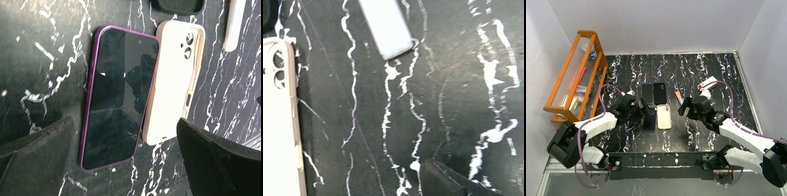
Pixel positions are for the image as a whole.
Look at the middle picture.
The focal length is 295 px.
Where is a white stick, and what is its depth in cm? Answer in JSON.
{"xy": [380, 9], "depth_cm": 19.5}
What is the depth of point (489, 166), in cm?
19.1
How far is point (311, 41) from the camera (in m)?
0.235
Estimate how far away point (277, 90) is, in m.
0.252
